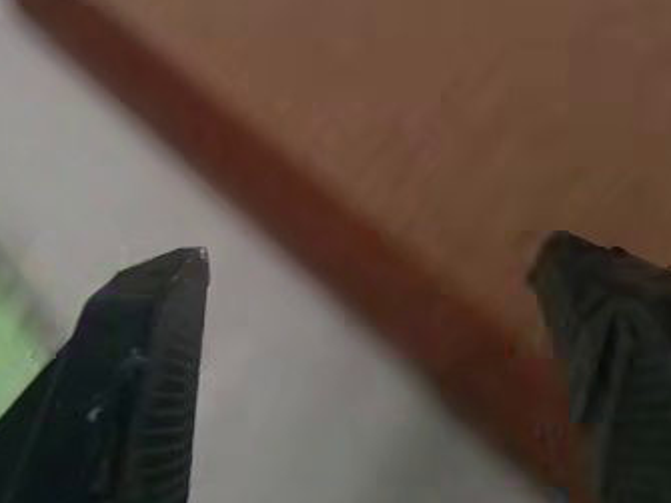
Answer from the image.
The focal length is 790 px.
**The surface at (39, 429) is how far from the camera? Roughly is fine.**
0.07 m

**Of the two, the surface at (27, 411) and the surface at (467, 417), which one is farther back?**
the surface at (467, 417)

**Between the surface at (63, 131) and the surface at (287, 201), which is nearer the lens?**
the surface at (287, 201)

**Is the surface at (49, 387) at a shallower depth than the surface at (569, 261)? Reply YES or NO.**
YES

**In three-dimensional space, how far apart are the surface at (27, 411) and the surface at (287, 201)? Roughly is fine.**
0.14 m

